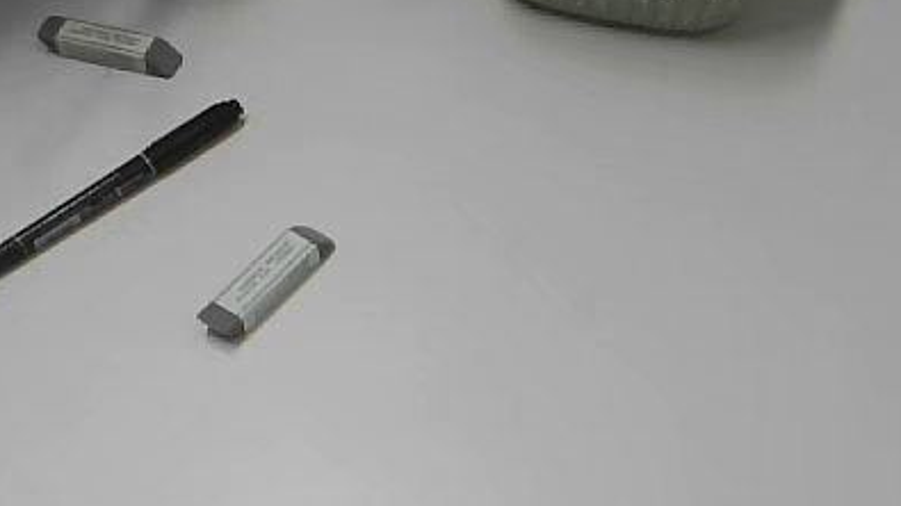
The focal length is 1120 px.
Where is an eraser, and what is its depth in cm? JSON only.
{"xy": [108, 46], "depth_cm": 50.4}
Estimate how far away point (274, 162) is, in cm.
47.7
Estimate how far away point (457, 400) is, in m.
0.411
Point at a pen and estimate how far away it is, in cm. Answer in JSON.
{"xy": [208, 126], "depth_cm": 48.0}
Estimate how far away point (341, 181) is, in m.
0.471
